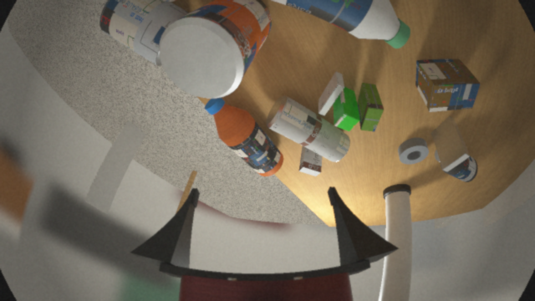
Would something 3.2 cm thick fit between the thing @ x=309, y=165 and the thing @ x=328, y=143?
No
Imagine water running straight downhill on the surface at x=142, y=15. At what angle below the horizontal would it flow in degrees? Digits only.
49
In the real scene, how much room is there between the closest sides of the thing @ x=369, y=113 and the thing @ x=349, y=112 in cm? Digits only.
0.8
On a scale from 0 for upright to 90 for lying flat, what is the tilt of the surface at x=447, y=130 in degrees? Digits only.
0
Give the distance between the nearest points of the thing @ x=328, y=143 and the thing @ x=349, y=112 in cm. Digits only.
3.1
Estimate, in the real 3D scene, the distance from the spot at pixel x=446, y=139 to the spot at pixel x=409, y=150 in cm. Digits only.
8.0
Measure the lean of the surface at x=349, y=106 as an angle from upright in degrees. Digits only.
0
